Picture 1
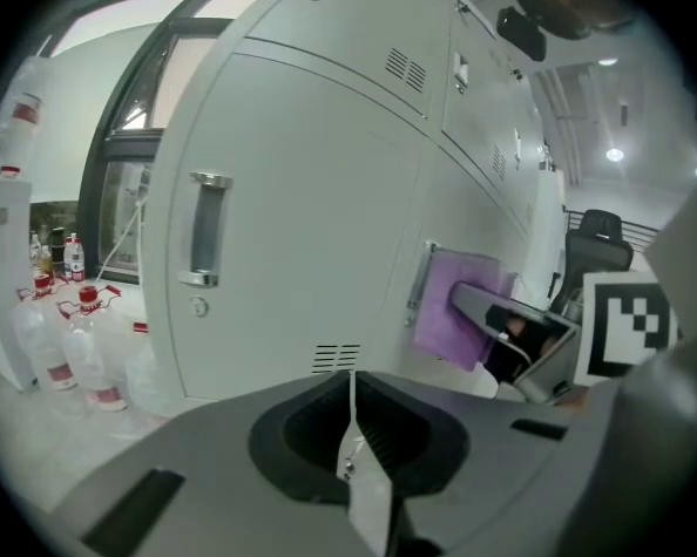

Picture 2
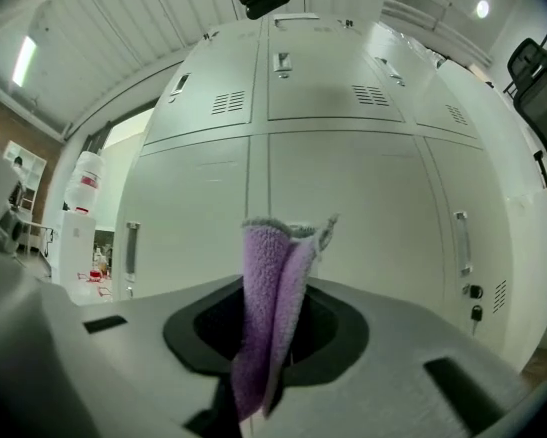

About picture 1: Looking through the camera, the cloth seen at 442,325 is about 19 cm away.
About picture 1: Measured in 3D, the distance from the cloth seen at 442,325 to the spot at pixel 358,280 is 11 cm.
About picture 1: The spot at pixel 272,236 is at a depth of 17 cm.
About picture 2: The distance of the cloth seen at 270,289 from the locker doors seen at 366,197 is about 18 cm.
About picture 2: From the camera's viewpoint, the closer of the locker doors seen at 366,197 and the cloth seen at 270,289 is the cloth.
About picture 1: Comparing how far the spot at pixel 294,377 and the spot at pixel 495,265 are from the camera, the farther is the spot at pixel 294,377.
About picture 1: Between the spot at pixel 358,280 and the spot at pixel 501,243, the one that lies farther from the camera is the spot at pixel 501,243.
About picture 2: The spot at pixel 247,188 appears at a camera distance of 21 cm.
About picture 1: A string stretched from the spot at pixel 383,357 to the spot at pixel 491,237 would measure 35 cm.
